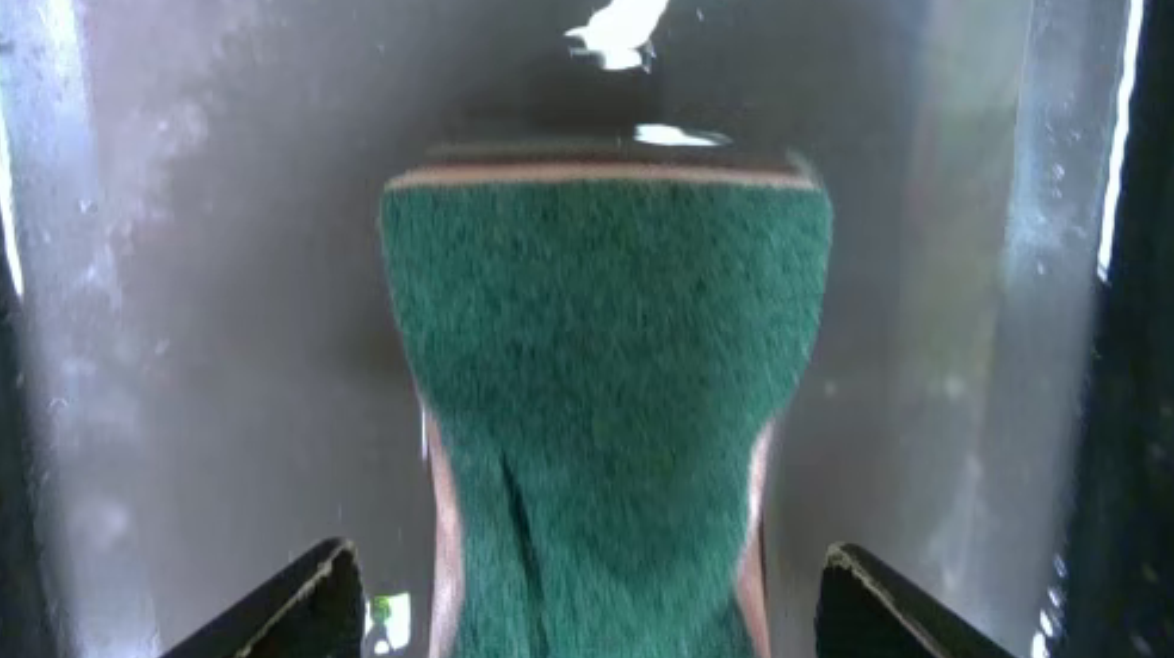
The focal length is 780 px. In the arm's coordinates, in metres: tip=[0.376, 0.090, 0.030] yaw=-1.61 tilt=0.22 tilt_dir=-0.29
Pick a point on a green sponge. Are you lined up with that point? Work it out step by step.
Green sponge: at (607, 287)
Going straight down, the gripper lands at: (584, 574)
Offset right in the picture ≈ 0.003 m
Offset up in the picture ≈ 0.037 m
Picture right, in the arm's axes = (cos(yaw), sin(yaw)) = (cos(-1.61), sin(-1.61)) = (-0.039, -0.999)
Picture up, in the arm's axes = (-sin(yaw), cos(yaw)) = (0.999, -0.039)
Move = offset right × picture right + offset up × picture up = 0.003 × (-0.039, -0.999) + 0.037 × (0.999, -0.039) = (0.037, -0.004) m
Target = tip + move = (0.376, 0.090) + (0.037, -0.004) = (0.413, 0.086) m
Distance to move = √(0.037² + (-0.004)²) = 0.037 m
Lined up (within 0.02 m)? 0.037 ≥ 0.02, so no
